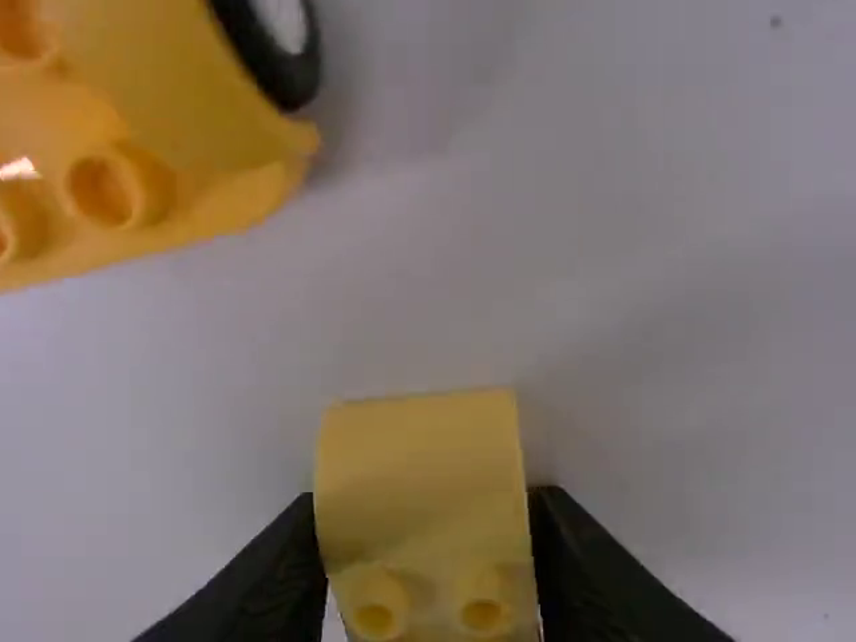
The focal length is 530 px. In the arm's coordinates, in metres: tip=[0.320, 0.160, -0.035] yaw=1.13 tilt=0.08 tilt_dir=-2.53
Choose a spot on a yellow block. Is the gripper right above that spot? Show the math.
Yellow block: pixel (421, 468)
Spot straight below the gripper: (433, 519)
Error right in the picture ≈ 0.000 m
Error up in the picture ≈ 0.021 m
Picture right, in the arm's axes = (cos(yaw), sin(yaw)) = (cos(1.13), sin(1.13)) = (0.427, 0.904)
Picture up, in the arm's axes = (-sin(yaw), cos(yaw)) = (-0.904, 0.427)
Move = error right · picture right + error up · picture up = 0.000 · (0.427, 0.904) + 0.021 · (-0.904, 0.427) = (-0.019, 0.009) m
New position = tip + move = (0.320, 0.160) + (-0.019, 0.009) = (0.301, 0.169) m
Distance to move = √((-0.019)² + 0.009²) = 0.021 m
Lined up (within 0.02 m)? 0.021 ≥ 0.02, so no
